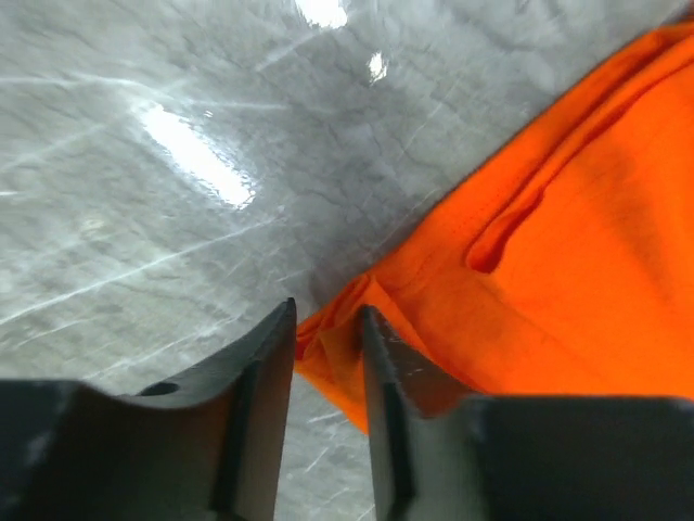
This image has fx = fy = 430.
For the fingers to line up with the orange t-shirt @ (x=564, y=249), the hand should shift 9.1 cm right.
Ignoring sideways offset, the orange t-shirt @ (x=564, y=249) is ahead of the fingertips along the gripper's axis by 2.9 cm.
